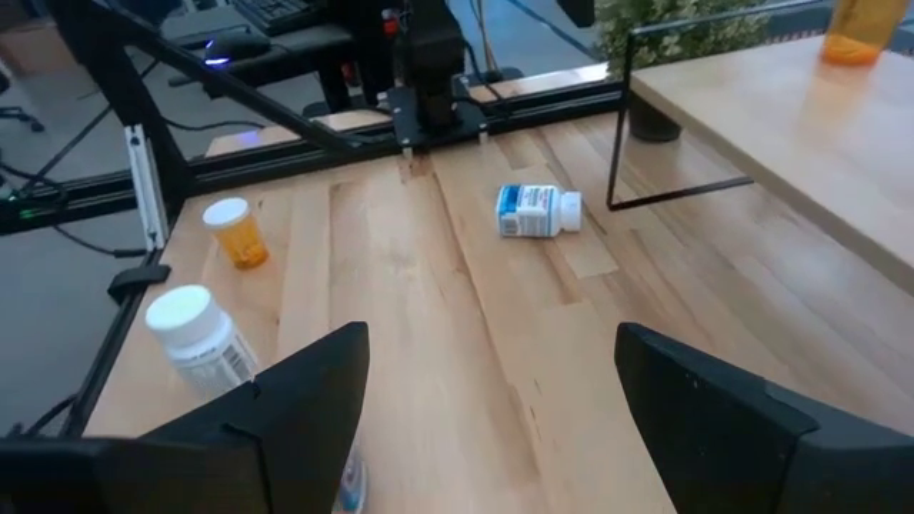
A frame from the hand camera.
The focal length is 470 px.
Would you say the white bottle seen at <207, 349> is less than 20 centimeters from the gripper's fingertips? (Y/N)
N

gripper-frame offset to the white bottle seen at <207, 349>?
18.4 centimeters left / 11.6 centimeters down / 18.6 centimeters forward

